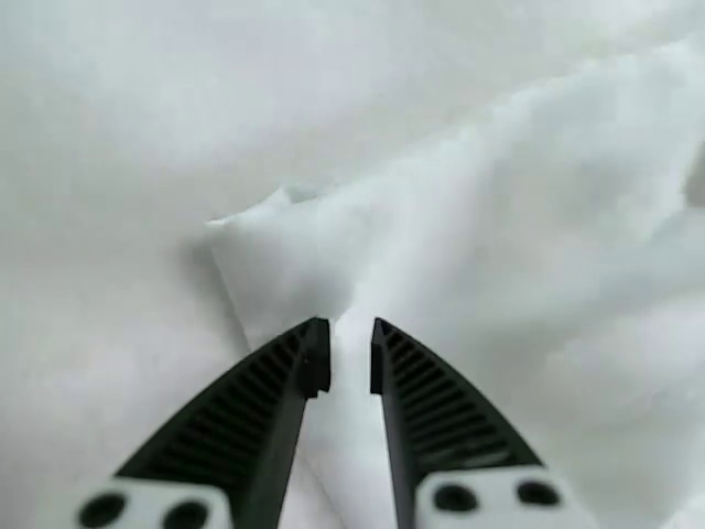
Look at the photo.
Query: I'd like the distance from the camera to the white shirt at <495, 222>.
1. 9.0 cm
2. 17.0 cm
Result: 2
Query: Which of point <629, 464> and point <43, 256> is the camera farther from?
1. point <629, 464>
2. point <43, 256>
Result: 1
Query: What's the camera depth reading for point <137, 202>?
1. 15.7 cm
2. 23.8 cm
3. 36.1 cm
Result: 1
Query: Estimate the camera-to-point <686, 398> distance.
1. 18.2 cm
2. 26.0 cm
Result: 1
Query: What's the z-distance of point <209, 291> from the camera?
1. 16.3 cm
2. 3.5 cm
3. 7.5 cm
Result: 1
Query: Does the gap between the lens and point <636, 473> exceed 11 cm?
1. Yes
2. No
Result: 1
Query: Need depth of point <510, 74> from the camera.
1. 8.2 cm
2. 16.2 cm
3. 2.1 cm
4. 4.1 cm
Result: 2
